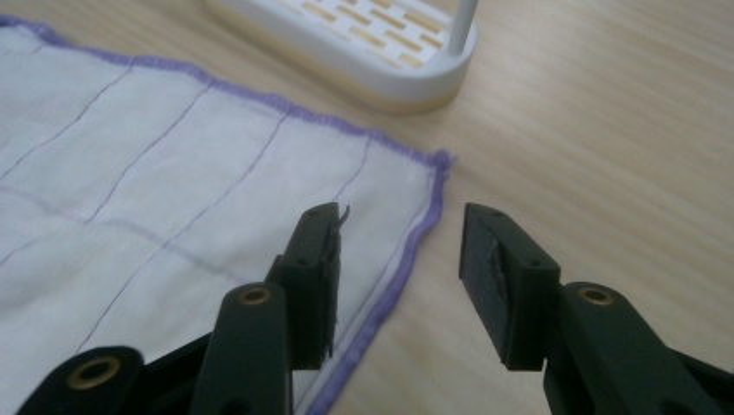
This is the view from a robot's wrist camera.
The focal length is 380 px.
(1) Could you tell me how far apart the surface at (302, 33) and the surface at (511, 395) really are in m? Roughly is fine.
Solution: My estimate is 0.18 m.
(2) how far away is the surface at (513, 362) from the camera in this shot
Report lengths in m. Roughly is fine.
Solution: I'd estimate 0.07 m.
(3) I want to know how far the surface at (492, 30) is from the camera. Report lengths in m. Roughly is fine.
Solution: The surface at (492, 30) sits about 0.22 m away.
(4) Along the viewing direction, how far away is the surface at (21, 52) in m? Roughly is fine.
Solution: Roughly 0.20 m from the viewpoint.
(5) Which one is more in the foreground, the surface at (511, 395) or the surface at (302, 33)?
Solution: The surface at (511, 395) is nearer the lens.
